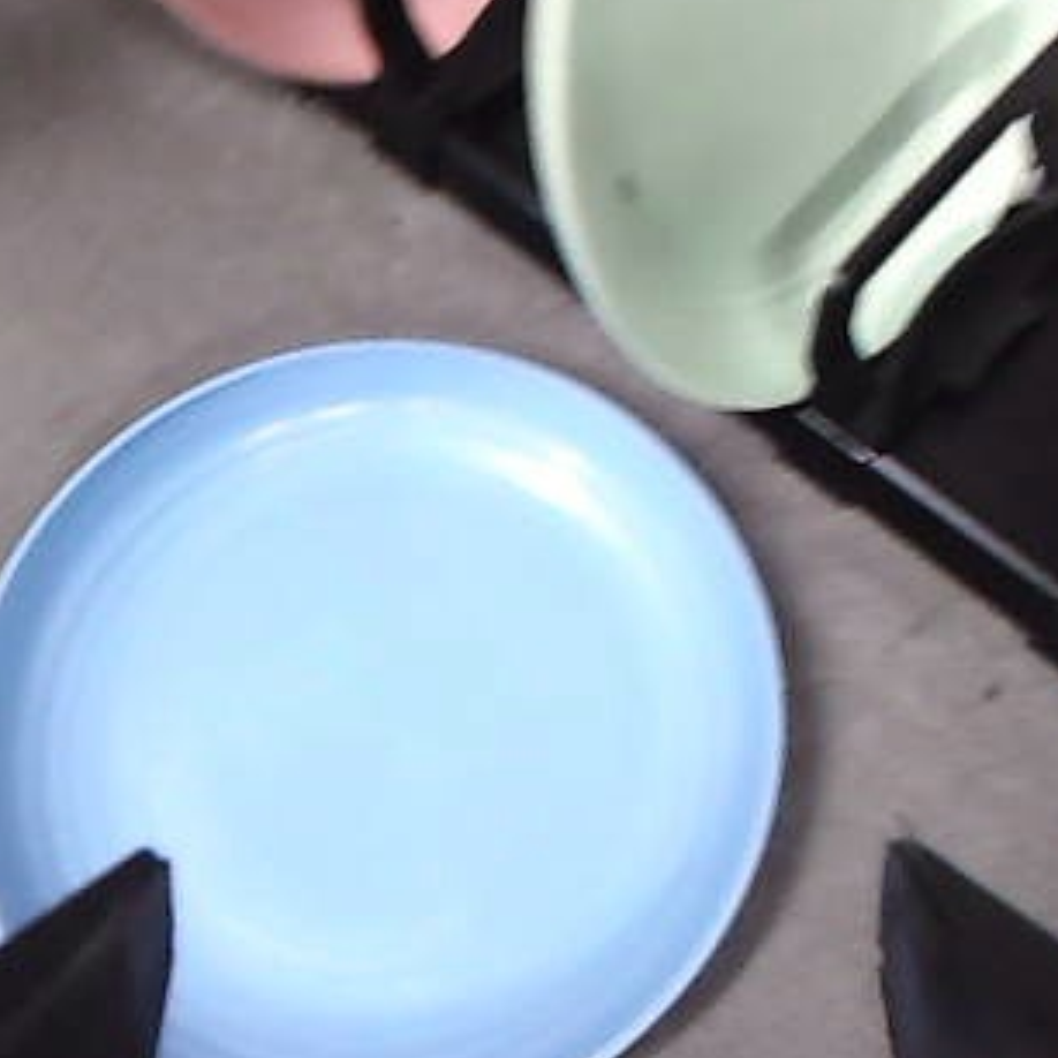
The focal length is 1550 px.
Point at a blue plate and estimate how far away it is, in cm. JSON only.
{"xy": [382, 634], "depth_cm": 40.5}
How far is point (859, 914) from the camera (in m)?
0.38
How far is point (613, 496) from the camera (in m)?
0.41
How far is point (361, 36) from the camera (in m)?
0.44
